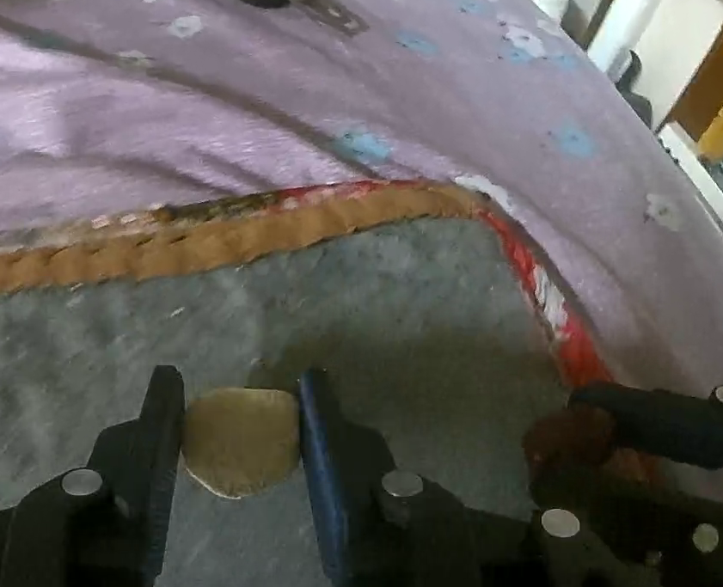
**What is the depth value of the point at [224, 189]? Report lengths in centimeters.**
17.7 cm

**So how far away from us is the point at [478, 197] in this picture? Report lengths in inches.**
8.4 in

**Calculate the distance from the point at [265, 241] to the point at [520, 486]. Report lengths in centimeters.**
11.3 cm

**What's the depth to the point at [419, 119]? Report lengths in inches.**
9.2 in

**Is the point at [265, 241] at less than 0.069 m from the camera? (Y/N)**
N

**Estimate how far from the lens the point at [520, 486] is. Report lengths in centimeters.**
15.3 cm

